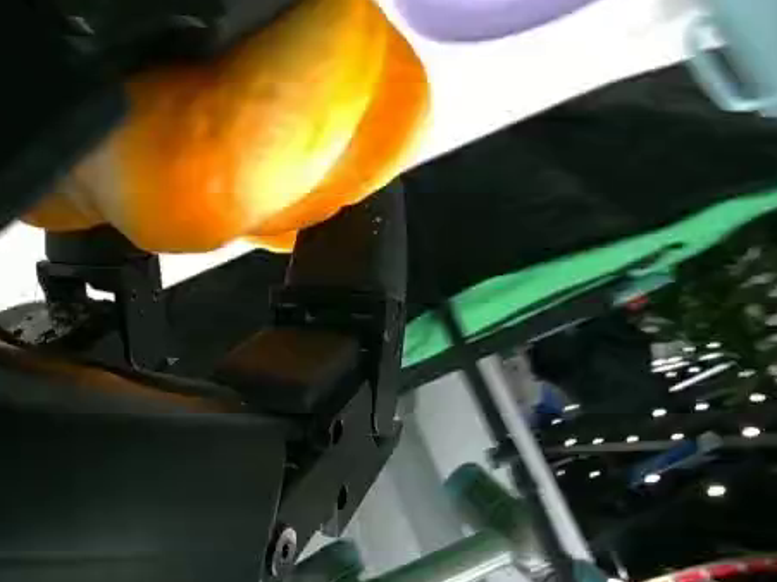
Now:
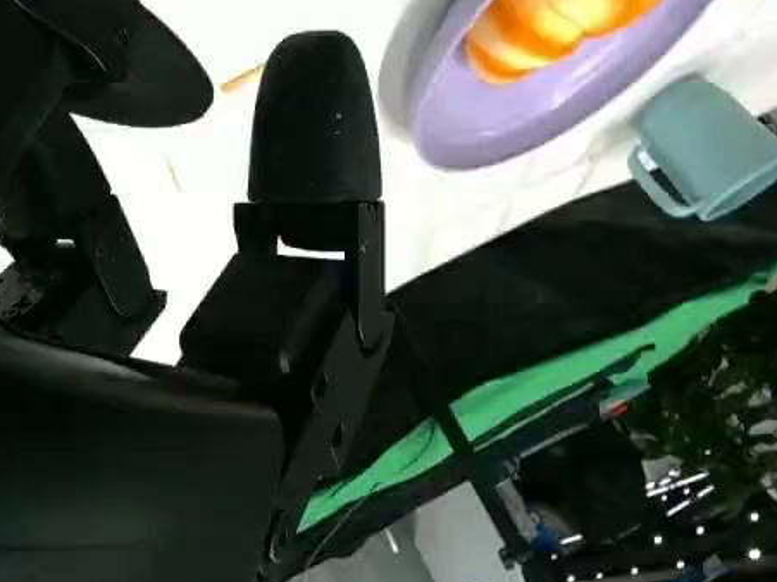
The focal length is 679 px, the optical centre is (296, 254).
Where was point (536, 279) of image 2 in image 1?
[559, 167]
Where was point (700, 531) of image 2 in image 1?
[700, 407]
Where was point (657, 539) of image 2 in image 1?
[656, 413]
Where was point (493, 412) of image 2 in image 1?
[499, 305]
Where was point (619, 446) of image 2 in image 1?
[629, 333]
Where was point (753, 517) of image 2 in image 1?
[755, 398]
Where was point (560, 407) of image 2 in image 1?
[572, 299]
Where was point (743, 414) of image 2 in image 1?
[764, 303]
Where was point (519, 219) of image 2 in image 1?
[541, 103]
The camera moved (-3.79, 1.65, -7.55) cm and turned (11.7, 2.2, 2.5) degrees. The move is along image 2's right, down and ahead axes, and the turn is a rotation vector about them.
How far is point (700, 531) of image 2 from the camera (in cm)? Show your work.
Same point in image 1: (700, 407)
Lens distortion: small
With the camera's turn undone = (700, 407) rotated by (-11.7, -2.2, -2.5) degrees = (701, 538)
Shift in y = 538 - 531 = 7 px, too small to triangulate
Depth by eye: about 539.1 cm
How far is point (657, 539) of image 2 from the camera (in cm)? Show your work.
Same point in image 1: (656, 413)
Lens distortion: small
With the camera's turn undone = (656, 413) rotated by (-11.7, -2.2, -2.5) degrees = (657, 547)
Shift in y = 547 - 539 = 8 px, too small to triangulate
Depth by eye: about 559.4 cm
